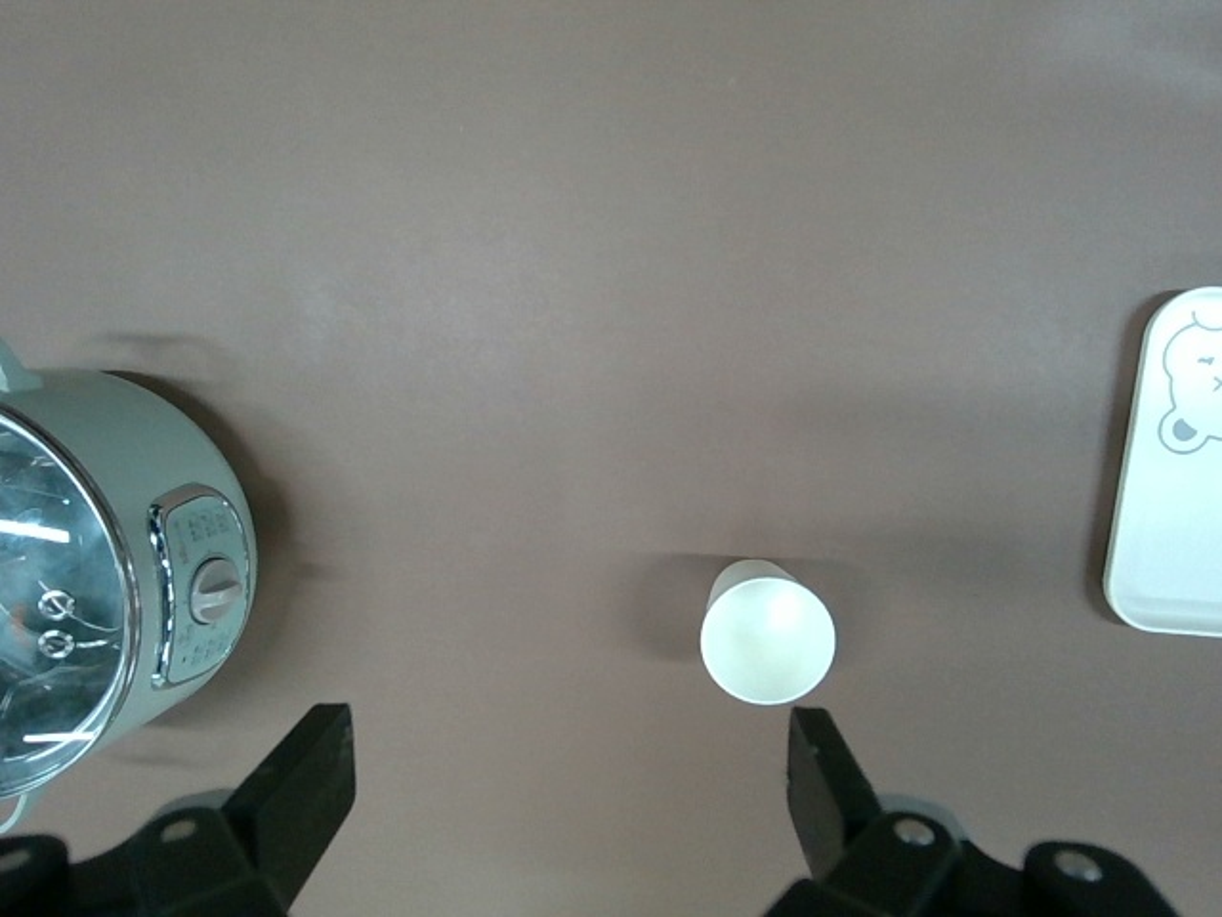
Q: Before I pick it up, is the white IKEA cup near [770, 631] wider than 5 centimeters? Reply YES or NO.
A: YES
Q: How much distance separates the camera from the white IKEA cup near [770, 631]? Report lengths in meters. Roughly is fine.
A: Looks like 0.42 meters.
